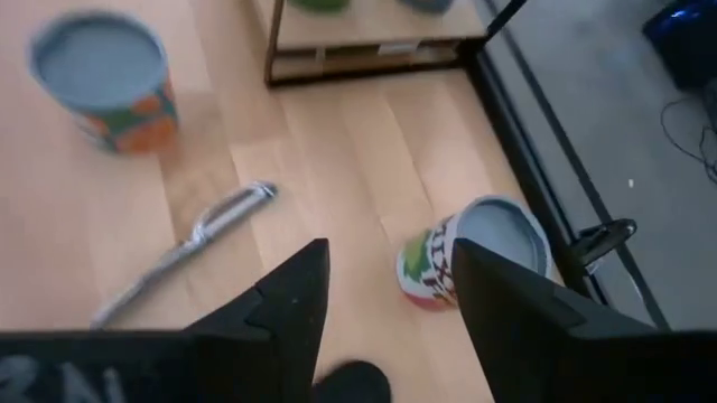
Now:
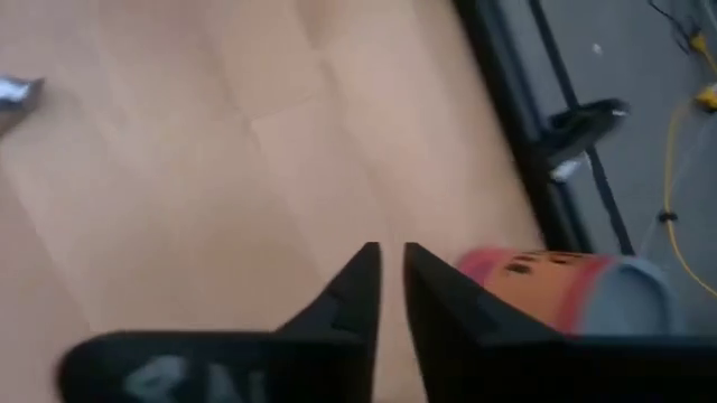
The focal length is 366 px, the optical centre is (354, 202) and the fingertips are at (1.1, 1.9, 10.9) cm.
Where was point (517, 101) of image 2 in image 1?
[554, 216]
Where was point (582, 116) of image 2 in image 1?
[603, 230]
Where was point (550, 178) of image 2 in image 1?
[586, 272]
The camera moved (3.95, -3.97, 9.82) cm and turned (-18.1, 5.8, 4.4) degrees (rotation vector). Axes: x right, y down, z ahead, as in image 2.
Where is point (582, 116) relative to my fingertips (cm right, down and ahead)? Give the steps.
Match in image 1: (603, 230)
Lens distortion: small, but there's too little parallax to triangulate reliably
Depth ≈ 22.9 cm
Right of the camera ≈ 14.5 cm
Down from the camera ≈ -5.4 cm
Offset = (right, down, depth) - fingertips = (14.5, -5.4, 22.9) - (1.1, 1.9, 10.9) = (13.4, -7.3, 12.0) cm
Between the fingers? no
